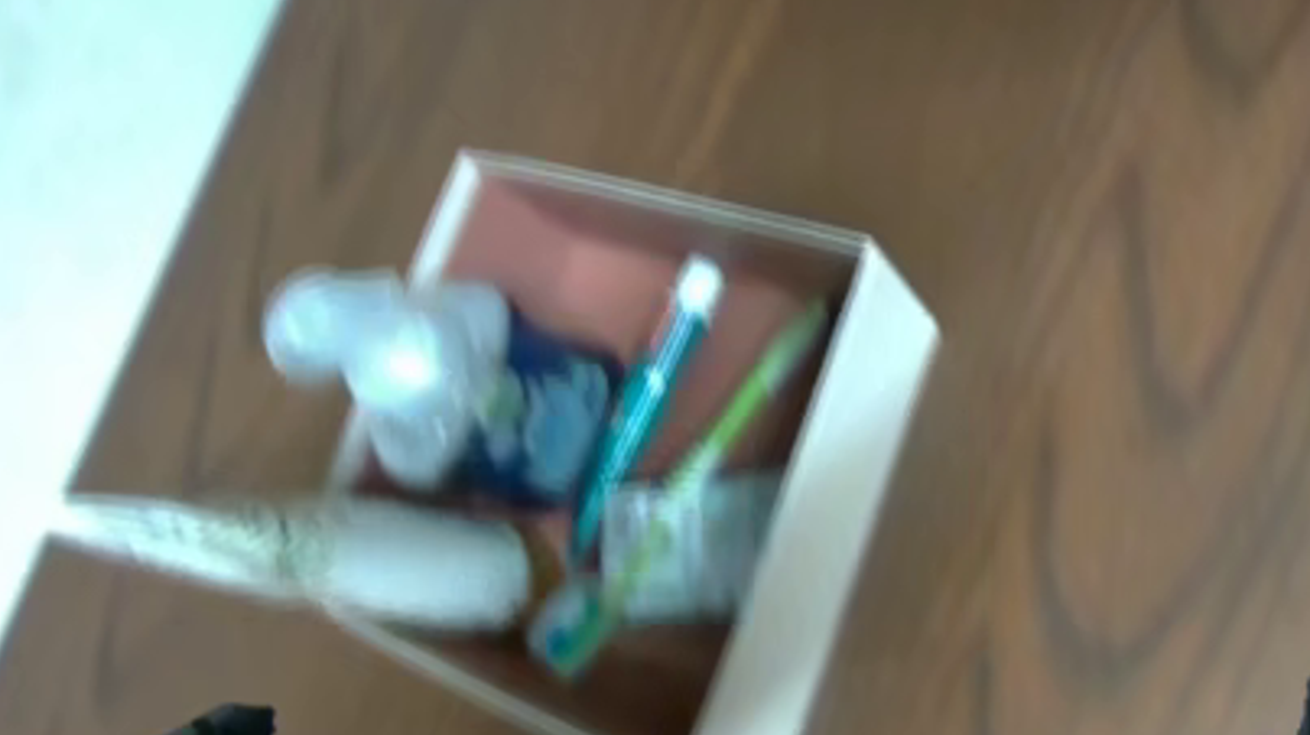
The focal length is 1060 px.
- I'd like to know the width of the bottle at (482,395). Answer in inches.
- Around 3.1 inches
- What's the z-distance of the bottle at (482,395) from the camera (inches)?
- Around 15.6 inches
